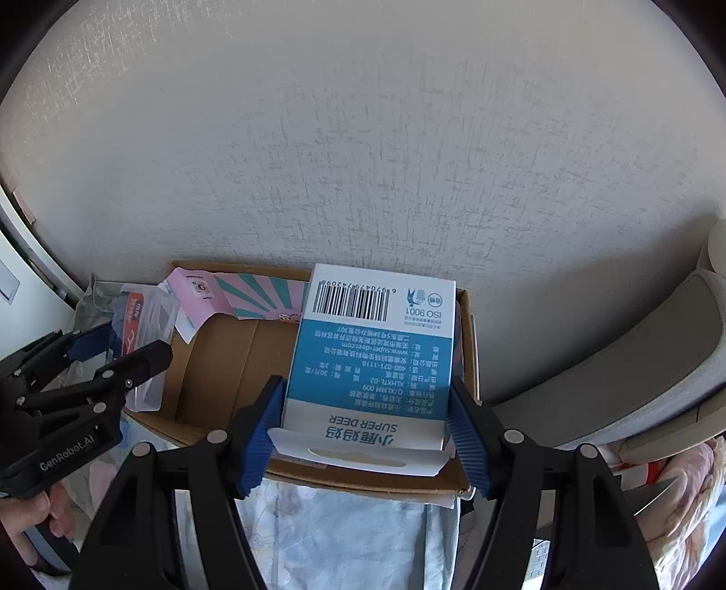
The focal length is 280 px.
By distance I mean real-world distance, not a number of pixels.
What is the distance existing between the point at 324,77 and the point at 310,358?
0.601 ft

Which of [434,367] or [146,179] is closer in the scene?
[434,367]

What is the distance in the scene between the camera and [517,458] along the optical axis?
0.060 m

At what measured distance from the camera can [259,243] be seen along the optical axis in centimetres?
26.2

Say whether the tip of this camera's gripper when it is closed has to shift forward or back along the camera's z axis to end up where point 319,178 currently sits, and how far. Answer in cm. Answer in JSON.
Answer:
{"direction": "forward", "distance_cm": 8.6}

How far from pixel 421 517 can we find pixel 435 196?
31.1cm

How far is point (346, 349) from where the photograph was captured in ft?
0.339

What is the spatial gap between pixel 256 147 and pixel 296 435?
7.98 inches

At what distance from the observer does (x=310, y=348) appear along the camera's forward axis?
0.103 m

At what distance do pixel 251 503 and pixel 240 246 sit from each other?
27.1 centimetres

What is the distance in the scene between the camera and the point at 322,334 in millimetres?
106

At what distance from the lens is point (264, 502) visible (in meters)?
0.221

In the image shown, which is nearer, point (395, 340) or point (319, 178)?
point (395, 340)

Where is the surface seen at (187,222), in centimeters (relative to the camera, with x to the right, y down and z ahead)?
(-17.2, -8.1, 22.2)

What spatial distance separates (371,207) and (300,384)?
0.598ft

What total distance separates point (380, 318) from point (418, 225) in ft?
0.543

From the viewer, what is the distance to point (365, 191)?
8.80 inches

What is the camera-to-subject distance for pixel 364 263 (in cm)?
28.4

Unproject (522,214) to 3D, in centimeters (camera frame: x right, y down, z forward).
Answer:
(14.9, -8.6, 22.2)

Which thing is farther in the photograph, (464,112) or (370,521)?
(370,521)

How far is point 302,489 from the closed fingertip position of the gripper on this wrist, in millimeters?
193

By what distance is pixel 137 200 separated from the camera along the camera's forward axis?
18.0 centimetres

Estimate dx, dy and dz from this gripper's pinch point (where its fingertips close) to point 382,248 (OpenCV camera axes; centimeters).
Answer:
(1.7, -9.4, 14.1)

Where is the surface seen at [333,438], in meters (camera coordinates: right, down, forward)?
(-0.011, 0.047, 0.090)

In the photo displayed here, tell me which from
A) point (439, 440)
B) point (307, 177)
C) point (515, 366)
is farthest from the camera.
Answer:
point (515, 366)

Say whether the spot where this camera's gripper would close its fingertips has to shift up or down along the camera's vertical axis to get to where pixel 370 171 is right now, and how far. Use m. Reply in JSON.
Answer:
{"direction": "up", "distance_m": 0.147}

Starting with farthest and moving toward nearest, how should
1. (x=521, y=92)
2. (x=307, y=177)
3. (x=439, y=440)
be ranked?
(x=307, y=177) > (x=521, y=92) > (x=439, y=440)
